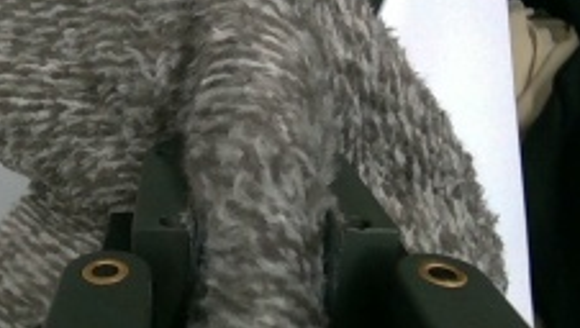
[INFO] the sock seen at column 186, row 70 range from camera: 9.0 centimetres
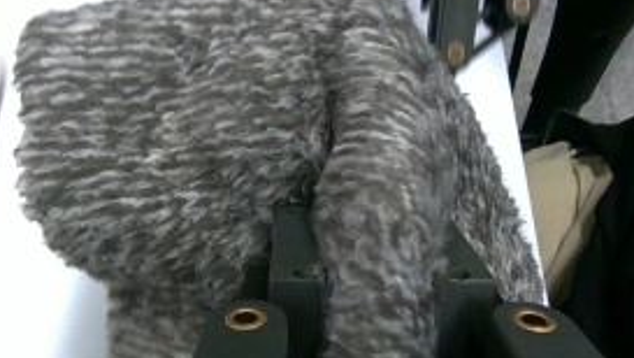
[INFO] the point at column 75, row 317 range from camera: 23.0 centimetres
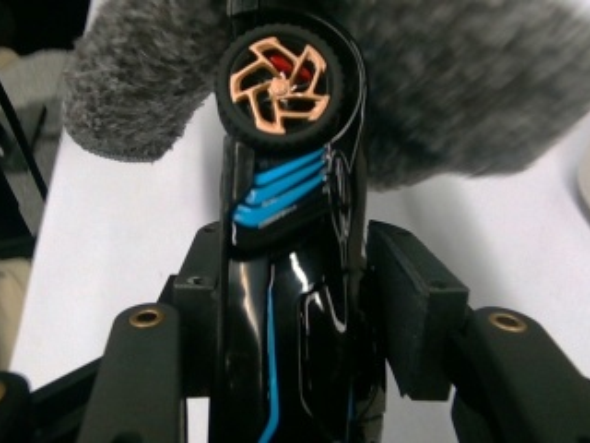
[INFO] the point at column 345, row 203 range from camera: 7.6 centimetres
